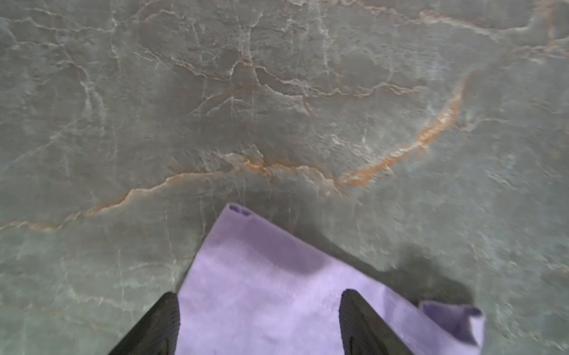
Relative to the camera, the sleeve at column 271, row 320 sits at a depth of 0.120 m.
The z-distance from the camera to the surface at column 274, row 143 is 0.115 m.
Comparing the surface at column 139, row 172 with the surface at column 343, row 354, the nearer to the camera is the surface at column 139, row 172.
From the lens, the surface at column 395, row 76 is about 0.124 m away.
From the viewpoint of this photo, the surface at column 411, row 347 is 0.134 m away.
